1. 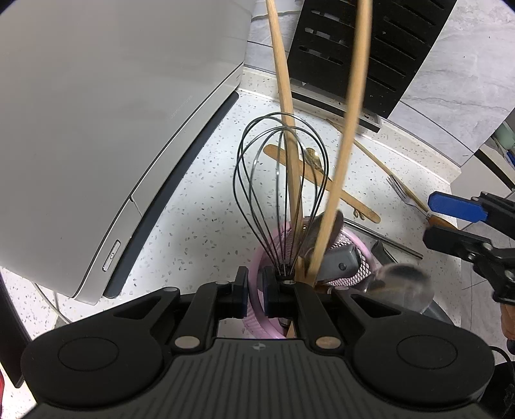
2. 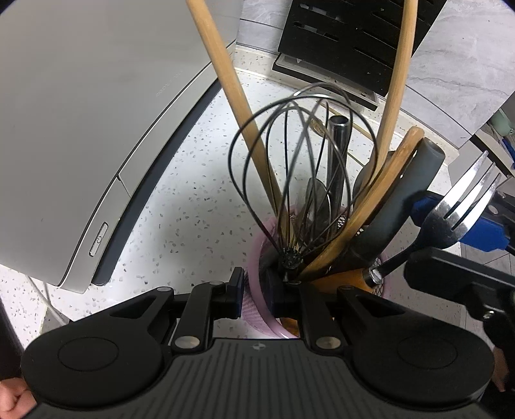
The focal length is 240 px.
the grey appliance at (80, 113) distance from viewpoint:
95 mm
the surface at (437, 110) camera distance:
296 mm
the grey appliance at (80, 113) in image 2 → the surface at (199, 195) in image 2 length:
153 mm
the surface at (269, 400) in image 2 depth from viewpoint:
38 mm
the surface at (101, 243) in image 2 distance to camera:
168 mm
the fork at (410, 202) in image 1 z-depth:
321 mm
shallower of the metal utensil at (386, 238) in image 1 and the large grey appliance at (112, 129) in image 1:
the large grey appliance
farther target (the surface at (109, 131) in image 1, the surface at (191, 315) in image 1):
the surface at (109, 131) in image 1
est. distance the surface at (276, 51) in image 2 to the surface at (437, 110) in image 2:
285 mm
